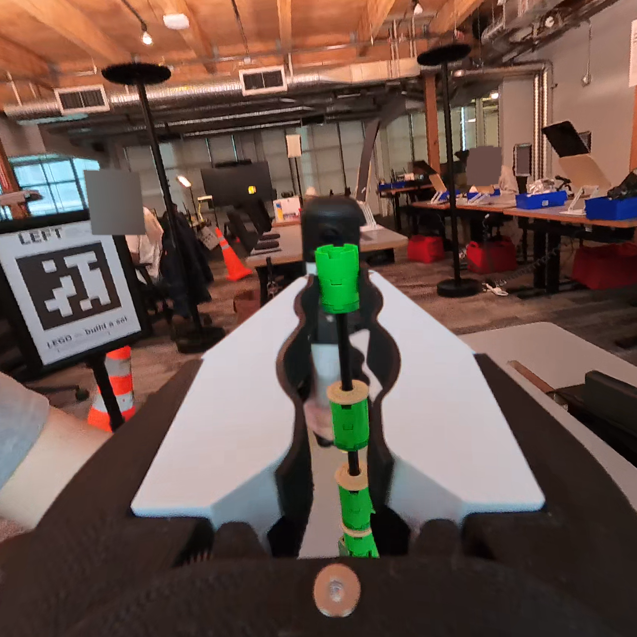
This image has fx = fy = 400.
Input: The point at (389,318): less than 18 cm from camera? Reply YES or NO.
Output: YES
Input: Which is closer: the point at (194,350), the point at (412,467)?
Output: I'd say the point at (412,467).
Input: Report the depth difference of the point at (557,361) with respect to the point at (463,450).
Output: About 62 cm.
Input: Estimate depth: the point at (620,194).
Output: Roughly 186 cm from the viewpoint.
